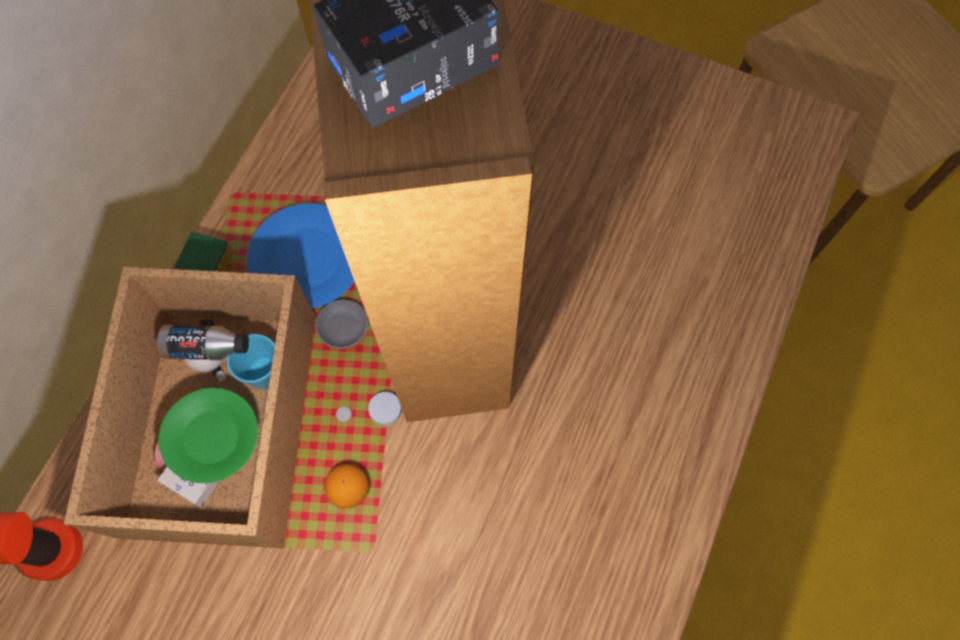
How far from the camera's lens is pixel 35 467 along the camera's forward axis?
5.803 feet

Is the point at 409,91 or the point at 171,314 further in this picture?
the point at 171,314

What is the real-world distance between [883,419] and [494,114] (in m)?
1.626

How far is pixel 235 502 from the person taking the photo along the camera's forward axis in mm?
1297

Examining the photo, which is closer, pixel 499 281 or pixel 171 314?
pixel 499 281

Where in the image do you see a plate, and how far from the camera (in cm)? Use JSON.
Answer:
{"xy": [208, 435], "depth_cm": 124.2}

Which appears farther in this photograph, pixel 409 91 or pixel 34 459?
pixel 34 459

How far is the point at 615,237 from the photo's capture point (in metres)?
1.460

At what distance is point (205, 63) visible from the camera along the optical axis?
1771mm

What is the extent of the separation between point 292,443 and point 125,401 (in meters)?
0.256

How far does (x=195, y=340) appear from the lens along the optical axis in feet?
4.121

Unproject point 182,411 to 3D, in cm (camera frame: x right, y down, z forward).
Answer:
(-44.3, 13.6, 124.3)

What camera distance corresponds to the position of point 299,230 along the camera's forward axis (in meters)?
1.464

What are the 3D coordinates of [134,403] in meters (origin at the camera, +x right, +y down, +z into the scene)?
(-0.534, 0.129, 1.292)

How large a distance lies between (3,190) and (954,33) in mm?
1892

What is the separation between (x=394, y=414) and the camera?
4.364ft

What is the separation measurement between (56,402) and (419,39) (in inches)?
56.93

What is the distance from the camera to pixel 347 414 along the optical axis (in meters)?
1.347
